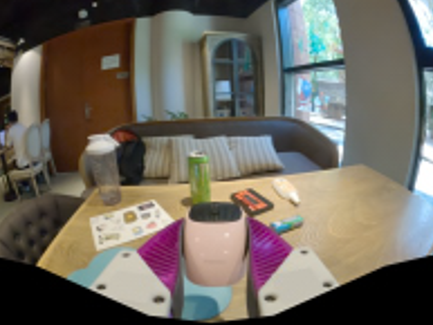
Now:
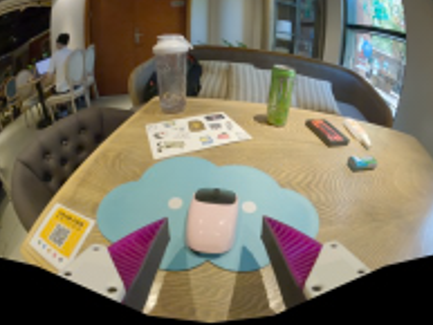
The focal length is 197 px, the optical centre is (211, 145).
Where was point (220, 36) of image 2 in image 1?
[163, 107]
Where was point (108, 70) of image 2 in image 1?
[63, 146]
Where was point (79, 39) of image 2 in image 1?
[36, 111]
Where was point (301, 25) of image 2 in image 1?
[240, 81]
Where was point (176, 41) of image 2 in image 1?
[104, 142]
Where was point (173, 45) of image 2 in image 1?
[102, 146]
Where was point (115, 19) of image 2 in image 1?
[66, 92]
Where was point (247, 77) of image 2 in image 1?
[187, 150]
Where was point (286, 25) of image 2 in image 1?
[225, 85]
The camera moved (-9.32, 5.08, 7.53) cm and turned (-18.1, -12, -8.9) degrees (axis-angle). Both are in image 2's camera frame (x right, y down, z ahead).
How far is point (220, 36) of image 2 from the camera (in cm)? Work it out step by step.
Same point in image 1: (163, 107)
Lens distortion: too large to triangulate
Depth ≈ 250.4 cm
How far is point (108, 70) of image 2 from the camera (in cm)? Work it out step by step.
Same point in image 1: (63, 146)
Lens distortion: too large to triangulate
Depth ≈ 287.2 cm
